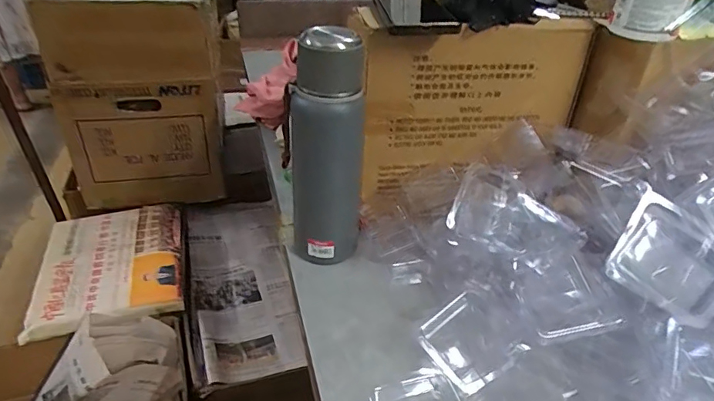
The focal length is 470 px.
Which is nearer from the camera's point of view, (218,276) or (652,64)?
(652,64)

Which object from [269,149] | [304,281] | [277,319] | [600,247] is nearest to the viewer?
[600,247]

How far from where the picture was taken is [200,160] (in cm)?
113.8

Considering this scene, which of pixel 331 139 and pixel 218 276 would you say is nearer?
pixel 331 139

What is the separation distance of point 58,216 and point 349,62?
3.321ft

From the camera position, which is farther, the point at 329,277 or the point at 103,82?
the point at 103,82

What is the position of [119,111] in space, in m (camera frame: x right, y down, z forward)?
(-0.530, -0.199, 1.054)

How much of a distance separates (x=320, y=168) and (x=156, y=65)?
2.176 feet

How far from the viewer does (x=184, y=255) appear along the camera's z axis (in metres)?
1.084

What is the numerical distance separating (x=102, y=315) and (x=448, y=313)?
2.274ft

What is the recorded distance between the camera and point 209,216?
1.275 m

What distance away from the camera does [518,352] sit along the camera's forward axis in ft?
1.561

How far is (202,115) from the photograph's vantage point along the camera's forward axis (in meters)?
1.077

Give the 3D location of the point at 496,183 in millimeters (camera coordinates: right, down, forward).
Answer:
(165, -20, 562)

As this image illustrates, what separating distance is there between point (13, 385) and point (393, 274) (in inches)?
32.39

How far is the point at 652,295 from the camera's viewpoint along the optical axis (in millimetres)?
447

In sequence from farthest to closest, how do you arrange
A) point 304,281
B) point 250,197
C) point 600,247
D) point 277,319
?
point 250,197
point 277,319
point 304,281
point 600,247

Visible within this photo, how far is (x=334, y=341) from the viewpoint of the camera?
20.17 inches

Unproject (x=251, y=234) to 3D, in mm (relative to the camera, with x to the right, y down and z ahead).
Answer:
(-281, 91, 1261)

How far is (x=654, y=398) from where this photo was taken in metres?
0.423

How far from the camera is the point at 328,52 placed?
1.520 ft

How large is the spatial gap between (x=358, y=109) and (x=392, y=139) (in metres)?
0.129

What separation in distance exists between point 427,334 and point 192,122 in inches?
31.91
